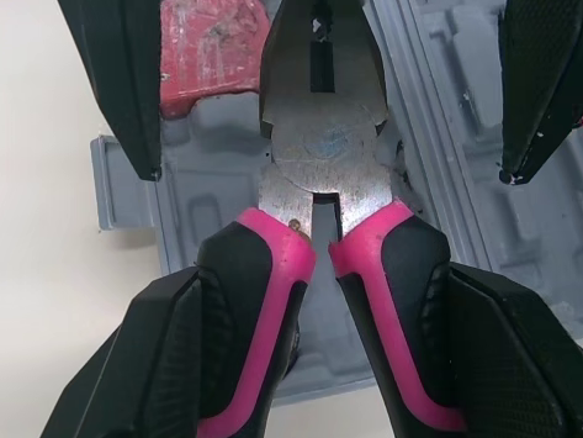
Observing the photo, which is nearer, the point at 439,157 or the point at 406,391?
the point at 406,391

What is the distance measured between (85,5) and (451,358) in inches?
3.24

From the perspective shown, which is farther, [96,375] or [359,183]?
[359,183]

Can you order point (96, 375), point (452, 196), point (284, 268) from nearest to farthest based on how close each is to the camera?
1. point (96, 375)
2. point (284, 268)
3. point (452, 196)

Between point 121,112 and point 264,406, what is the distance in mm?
57

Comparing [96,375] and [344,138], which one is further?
[344,138]

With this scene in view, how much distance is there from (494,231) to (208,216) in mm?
126

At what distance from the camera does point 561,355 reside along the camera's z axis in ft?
0.204

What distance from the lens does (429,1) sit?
9.59 inches

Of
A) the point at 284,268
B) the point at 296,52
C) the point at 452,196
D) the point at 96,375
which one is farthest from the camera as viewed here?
the point at 452,196

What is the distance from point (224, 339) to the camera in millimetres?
82

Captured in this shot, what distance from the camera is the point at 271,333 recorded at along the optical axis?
83 mm

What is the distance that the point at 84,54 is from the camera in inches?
3.16

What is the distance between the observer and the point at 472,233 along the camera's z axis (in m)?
0.208

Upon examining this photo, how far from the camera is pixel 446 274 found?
86 mm

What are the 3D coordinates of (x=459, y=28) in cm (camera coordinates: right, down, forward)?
(7.9, -9.0, 23.5)

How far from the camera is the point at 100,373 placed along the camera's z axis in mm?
62

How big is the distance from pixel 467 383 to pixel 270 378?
0.033 metres

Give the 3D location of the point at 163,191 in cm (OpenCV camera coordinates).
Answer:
(-5.3, -1.1, 20.1)

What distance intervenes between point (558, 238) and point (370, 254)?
0.563 feet

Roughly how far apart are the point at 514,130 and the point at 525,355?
0.051 meters

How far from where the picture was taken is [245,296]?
8.4 cm

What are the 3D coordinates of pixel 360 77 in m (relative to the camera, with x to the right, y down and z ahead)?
(0.015, -0.031, 0.108)
